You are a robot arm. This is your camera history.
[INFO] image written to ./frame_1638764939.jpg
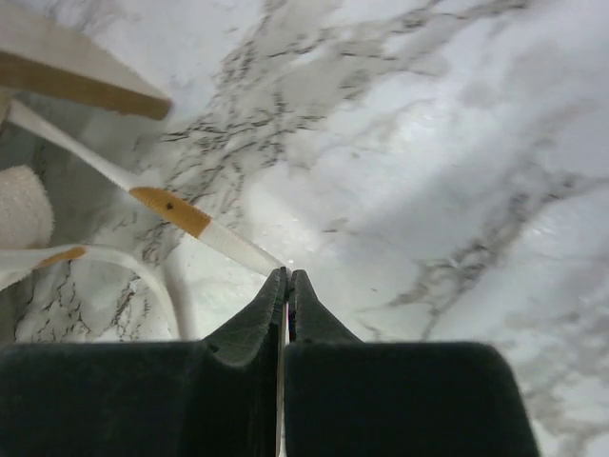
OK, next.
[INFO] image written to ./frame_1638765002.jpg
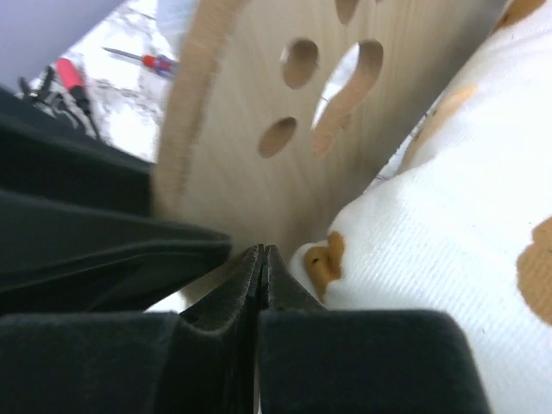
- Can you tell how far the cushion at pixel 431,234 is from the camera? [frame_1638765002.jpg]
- 9.3 centimetres.
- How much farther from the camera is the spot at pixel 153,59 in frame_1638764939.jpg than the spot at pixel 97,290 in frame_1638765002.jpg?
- 14.2 centimetres.
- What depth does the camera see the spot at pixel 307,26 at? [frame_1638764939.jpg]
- 18.5 centimetres.
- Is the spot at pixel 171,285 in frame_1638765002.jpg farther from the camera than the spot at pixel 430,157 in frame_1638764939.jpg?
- Nope.
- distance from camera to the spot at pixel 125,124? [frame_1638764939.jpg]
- 22.2 centimetres.
